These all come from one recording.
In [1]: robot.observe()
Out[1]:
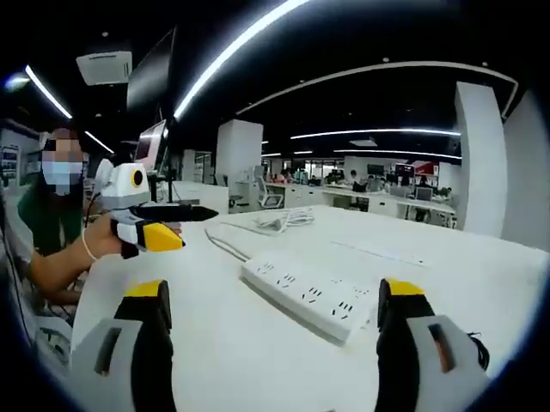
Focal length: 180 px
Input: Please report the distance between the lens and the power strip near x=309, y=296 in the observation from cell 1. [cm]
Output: I'd say 20 cm.
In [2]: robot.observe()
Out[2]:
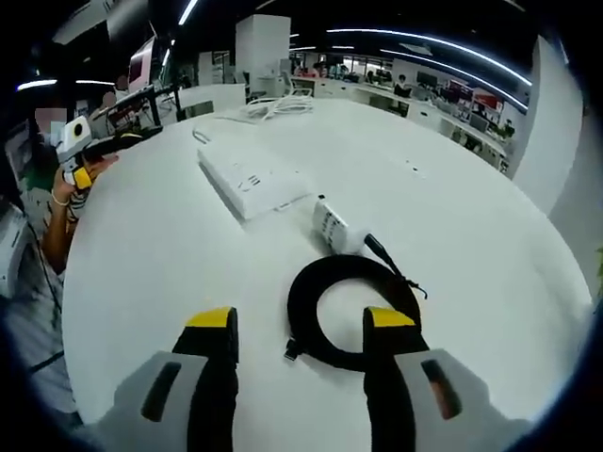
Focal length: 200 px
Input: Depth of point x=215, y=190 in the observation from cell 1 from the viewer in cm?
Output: The camera is 215 cm from point x=215, y=190 in the observation from cell 1.
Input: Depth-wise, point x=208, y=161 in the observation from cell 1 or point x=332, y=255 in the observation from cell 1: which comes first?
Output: Closer: point x=332, y=255 in the observation from cell 1
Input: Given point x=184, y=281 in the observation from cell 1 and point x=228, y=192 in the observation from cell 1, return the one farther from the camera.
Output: Point x=228, y=192 in the observation from cell 1 is further away.
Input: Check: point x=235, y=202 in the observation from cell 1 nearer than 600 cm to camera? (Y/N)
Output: Y
